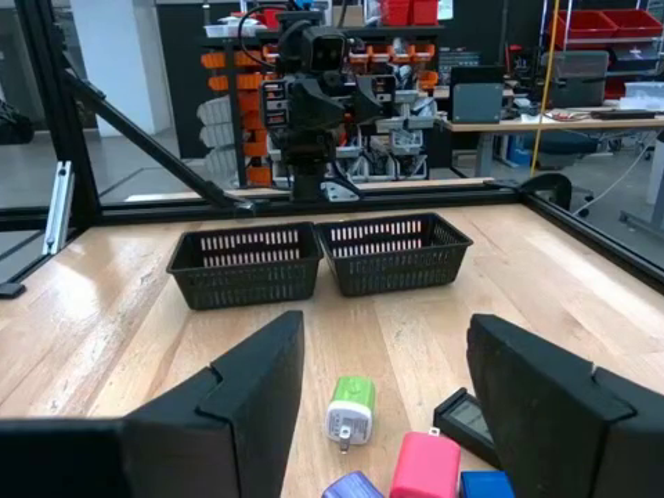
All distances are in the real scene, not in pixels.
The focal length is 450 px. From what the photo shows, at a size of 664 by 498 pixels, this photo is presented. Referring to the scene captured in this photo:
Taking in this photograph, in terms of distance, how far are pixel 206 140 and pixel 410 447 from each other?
2.841 m

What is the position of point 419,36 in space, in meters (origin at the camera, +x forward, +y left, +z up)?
(2.108, -0.418, 1.011)

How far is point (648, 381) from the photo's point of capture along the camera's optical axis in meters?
0.329

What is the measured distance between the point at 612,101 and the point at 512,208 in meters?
2.553

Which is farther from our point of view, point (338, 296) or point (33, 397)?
point (338, 296)

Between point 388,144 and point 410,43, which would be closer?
point 410,43

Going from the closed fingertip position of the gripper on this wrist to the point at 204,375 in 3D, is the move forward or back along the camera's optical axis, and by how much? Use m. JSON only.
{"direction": "back", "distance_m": 0.038}

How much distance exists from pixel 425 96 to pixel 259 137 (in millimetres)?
1010

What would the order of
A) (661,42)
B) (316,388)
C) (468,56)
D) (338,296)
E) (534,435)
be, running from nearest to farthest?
(534,435) → (316,388) → (338,296) → (468,56) → (661,42)

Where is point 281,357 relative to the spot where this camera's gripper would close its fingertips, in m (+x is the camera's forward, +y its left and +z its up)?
(-0.028, 0.022, 0.000)

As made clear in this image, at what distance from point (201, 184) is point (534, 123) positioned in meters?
1.922

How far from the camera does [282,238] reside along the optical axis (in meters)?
0.535

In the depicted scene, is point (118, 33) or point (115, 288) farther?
point (118, 33)

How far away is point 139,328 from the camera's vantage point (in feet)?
1.403

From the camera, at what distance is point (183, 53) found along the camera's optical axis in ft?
14.049

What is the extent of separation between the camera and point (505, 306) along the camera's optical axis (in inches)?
17.34

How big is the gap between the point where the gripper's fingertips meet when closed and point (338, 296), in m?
0.364

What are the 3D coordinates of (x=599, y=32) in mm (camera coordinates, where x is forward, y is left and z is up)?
(3748, -2296, 1859)

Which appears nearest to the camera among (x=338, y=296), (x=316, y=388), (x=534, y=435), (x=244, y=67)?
(x=534, y=435)

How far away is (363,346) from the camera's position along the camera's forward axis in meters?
0.388

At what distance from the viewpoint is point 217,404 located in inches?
2.42

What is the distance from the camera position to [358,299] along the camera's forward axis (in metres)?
0.463

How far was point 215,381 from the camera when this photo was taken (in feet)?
0.226

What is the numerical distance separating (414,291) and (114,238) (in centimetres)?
45.2

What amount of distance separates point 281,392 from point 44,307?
0.492 metres

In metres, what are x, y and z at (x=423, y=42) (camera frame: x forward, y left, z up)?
(2.149, -0.446, 1.003)

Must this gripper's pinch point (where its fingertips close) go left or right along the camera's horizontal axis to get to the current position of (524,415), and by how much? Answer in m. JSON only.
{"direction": "right", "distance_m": 0.021}
